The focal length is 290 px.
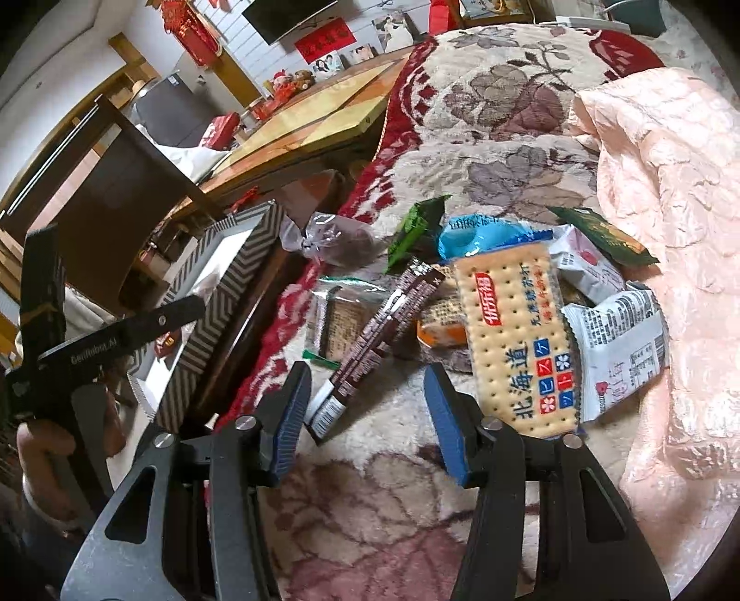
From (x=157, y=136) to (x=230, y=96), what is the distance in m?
0.829

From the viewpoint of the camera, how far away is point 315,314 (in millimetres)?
211

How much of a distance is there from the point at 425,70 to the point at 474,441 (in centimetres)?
50.6

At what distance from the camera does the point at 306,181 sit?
0.429 meters

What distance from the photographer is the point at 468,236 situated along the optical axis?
0.625 ft

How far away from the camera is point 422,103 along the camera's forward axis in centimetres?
35.5

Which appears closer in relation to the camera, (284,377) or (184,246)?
(284,377)

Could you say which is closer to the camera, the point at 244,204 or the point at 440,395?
the point at 440,395

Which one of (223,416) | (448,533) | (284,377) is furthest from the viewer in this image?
(223,416)

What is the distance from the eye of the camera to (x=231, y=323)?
0.308 meters

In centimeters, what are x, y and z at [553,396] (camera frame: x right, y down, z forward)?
(9.5, 4.8, 11.7)

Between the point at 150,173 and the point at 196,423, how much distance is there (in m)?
0.544

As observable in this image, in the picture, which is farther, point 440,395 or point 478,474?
point 440,395

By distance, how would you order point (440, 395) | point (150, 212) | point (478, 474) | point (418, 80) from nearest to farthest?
point (478, 474), point (440, 395), point (418, 80), point (150, 212)

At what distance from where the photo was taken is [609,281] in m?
0.124

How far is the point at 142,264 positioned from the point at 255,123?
1521 millimetres

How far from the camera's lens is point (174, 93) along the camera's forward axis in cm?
168.9

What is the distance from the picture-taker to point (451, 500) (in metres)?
0.130

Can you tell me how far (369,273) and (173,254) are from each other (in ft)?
8.509

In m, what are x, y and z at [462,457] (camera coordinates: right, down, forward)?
(0.027, 0.043, 0.068)

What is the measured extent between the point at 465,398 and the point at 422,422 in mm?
83

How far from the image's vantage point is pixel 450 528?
0.395 ft

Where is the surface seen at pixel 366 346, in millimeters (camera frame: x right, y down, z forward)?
(0, 28, 178)
